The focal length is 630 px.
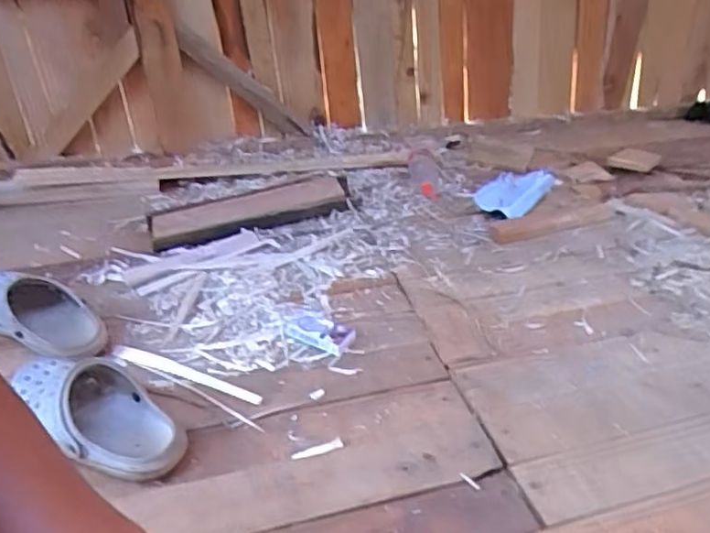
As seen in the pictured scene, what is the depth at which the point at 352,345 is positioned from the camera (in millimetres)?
950

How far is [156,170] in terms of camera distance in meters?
1.415

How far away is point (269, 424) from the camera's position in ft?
2.678

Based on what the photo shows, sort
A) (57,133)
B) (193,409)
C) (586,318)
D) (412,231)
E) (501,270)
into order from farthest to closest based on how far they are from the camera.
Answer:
(57,133) > (412,231) > (501,270) > (586,318) > (193,409)

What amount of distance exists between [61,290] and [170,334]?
0.188 metres

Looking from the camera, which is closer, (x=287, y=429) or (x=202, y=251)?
(x=287, y=429)

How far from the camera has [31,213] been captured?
1.304m

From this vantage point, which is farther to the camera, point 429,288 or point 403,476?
point 429,288

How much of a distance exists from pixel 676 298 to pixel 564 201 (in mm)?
367

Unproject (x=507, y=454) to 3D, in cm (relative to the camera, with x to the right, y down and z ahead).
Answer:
(18.8, 23.3, 76.4)

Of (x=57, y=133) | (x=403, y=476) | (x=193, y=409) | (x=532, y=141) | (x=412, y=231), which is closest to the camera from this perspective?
(x=403, y=476)

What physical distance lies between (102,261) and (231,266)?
0.237 meters

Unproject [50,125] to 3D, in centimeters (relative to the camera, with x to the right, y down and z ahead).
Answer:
(-71.1, -33.1, 150.5)

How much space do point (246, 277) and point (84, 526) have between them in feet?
2.716

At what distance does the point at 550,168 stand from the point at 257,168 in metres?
0.689

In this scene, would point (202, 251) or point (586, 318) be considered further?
point (202, 251)

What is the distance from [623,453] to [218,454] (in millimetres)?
502

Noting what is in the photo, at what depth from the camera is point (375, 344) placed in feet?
3.143

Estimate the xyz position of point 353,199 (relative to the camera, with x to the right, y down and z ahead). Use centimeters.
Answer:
(-0.3, -14.4, 134.2)

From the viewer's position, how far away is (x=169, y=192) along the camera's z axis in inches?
54.66

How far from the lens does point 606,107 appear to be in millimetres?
1817

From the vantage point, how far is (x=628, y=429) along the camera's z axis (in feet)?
2.598

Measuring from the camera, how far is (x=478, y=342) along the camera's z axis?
947 mm
